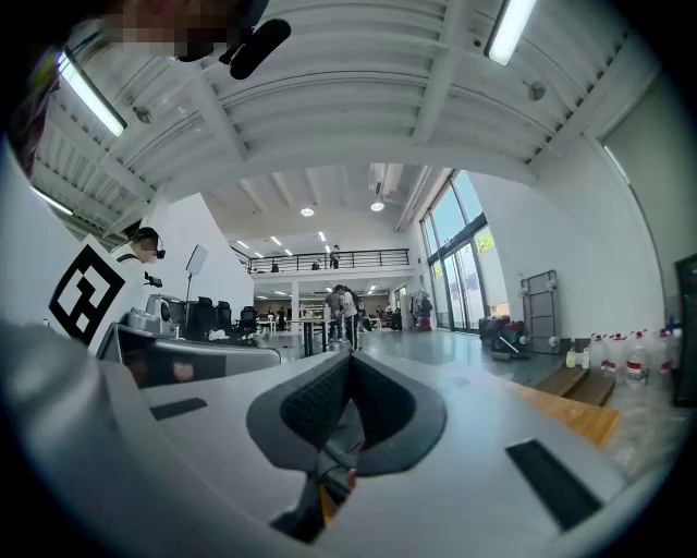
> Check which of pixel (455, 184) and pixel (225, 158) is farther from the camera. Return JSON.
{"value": "pixel (455, 184)"}
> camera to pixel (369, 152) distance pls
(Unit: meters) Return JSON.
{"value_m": 1.39}
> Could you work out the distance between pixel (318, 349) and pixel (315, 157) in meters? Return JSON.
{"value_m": 3.47}
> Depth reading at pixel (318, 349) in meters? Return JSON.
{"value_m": 3.39}
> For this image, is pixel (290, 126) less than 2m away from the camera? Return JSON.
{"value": true}
